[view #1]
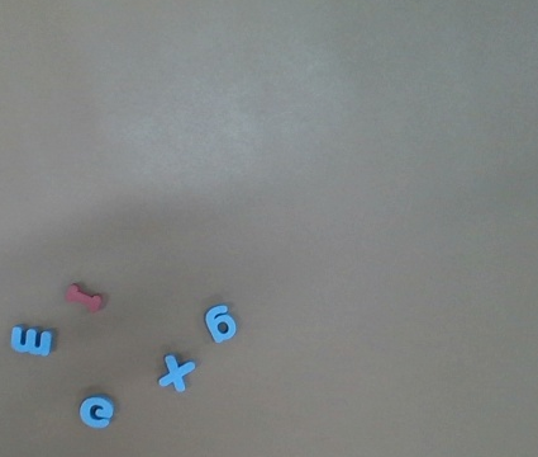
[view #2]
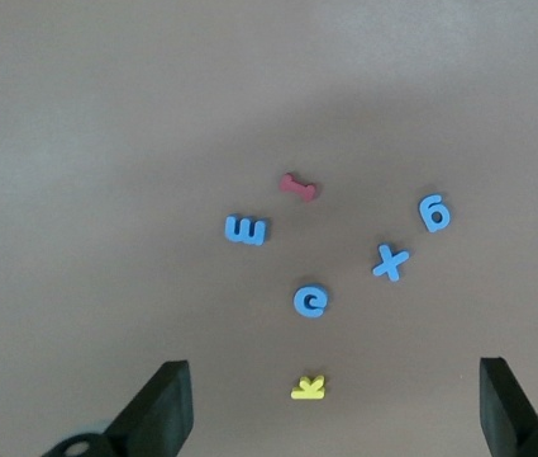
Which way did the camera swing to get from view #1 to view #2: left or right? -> left
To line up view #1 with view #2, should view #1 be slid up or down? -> up
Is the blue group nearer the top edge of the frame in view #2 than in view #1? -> yes
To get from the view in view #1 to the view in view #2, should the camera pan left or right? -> left
